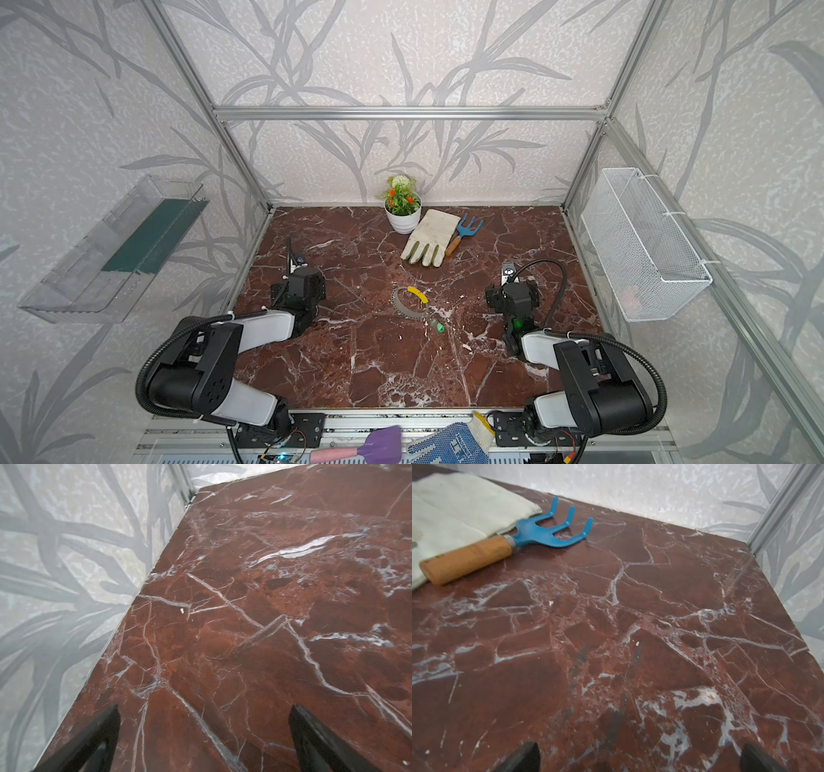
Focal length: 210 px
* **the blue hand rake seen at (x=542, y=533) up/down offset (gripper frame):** 7.7cm up.
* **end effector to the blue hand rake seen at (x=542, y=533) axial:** 24.1cm.
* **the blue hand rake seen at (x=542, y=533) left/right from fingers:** 12.3cm to the left.
